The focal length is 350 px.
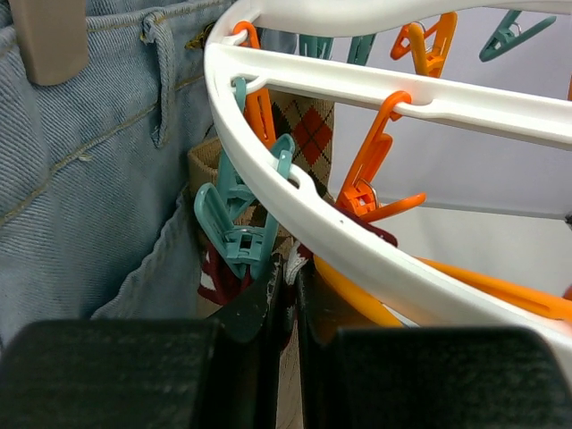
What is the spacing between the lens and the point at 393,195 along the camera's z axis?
0.831 metres

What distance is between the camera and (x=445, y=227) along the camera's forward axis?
0.768 metres

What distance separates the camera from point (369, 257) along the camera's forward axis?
0.278 feet

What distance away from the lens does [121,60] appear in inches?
4.74

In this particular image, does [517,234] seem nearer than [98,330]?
No

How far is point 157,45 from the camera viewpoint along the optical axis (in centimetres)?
13.2

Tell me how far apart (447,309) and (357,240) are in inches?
1.00

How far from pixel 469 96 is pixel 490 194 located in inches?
32.57

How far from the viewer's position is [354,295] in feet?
0.304

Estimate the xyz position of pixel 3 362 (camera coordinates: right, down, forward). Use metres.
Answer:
(-0.026, 0.013, 0.031)

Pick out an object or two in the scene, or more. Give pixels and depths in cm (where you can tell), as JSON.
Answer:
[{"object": "clipped argyle sock", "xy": [308, 134]}, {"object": "ring hanger", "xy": [357, 241]}, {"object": "teal clothespin", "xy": [234, 237], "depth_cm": 13.6}]

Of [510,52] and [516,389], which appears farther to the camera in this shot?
[510,52]

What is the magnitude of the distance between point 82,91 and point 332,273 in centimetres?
9.5

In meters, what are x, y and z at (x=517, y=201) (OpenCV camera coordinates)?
(0.552, -0.036, 0.846)

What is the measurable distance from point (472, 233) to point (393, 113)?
74.4 cm

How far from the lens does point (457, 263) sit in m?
0.700

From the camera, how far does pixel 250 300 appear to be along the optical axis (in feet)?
0.305

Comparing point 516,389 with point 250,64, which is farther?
point 250,64
